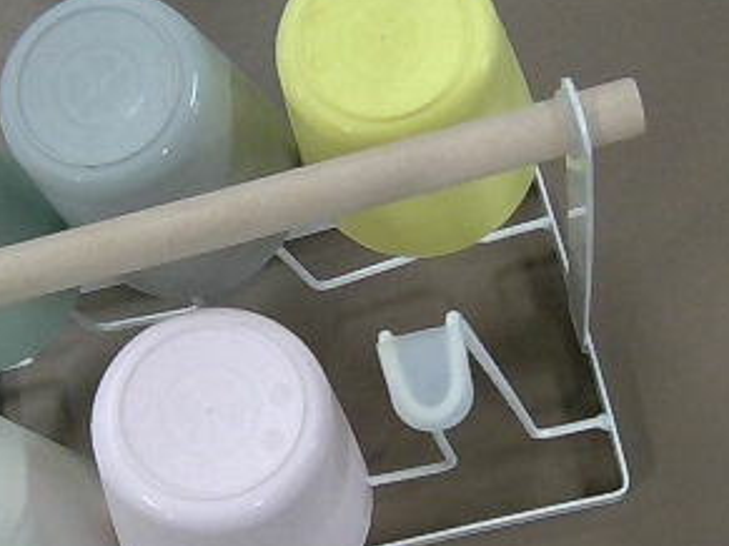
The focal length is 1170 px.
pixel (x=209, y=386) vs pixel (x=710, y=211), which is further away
Pixel (x=710, y=211).

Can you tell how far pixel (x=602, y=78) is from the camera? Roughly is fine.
Approx. 45 centimeters.

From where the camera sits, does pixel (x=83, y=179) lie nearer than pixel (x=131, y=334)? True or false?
True.

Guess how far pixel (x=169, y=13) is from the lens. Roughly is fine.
Approx. 30 centimeters.

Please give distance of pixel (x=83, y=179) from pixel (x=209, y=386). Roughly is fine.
Approx. 6 centimeters.

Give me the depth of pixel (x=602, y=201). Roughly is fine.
Approx. 44 centimeters.

